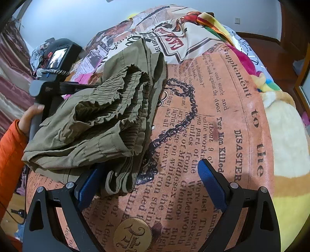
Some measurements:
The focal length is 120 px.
Question: Relative to the camera, is the newsprint sheet @ <222, 120> nearer than the spot at pixel <245, 170>? Answer yes or no.
Answer: No

Question: The newspaper-print bedcover @ <203, 135> vs the spot at pixel <190, 38>: is the first one nearer the camera? Answer yes or no.
Answer: Yes

Question: How far away from the viewer does the spot at pixel <215, 76> sit? Roughly is fine.
Answer: 18 centimeters

Question: Camera-to-spot at pixel <106, 210> range? Roughly is fine.
Answer: 8 centimeters

